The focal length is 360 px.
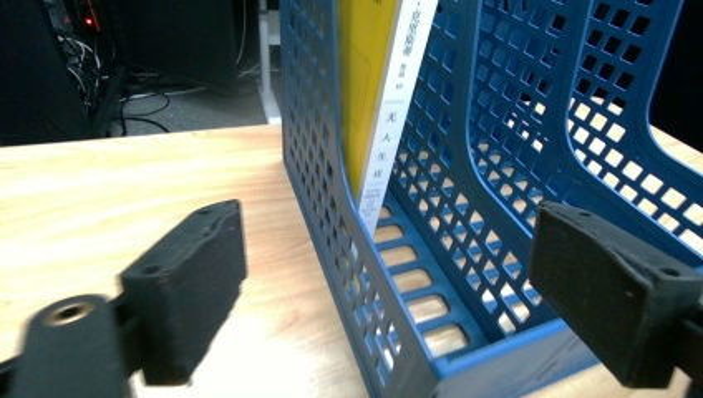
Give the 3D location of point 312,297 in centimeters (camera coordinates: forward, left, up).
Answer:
(24.5, 2.7, -6.7)

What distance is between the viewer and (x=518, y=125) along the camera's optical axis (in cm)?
28.4

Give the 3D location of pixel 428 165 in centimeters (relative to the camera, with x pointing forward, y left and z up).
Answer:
(26.2, -5.6, 2.5)

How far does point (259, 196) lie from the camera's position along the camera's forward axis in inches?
12.32

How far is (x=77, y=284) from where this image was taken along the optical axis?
0.233 meters

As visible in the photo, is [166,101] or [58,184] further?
[166,101]

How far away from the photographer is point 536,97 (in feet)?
0.859

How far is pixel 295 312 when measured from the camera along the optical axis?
0.235 m

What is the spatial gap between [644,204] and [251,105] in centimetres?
158.0

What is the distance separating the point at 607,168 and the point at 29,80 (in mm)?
1483

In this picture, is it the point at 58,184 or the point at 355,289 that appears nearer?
the point at 355,289

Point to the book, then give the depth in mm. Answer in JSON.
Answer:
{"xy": [390, 125], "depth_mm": 160}

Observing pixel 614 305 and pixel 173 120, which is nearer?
pixel 614 305

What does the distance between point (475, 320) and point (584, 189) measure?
11.5cm

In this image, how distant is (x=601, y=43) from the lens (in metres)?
0.293

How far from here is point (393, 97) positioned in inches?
5.94

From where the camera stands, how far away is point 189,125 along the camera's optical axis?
1.496 m

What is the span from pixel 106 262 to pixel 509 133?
1.041 ft
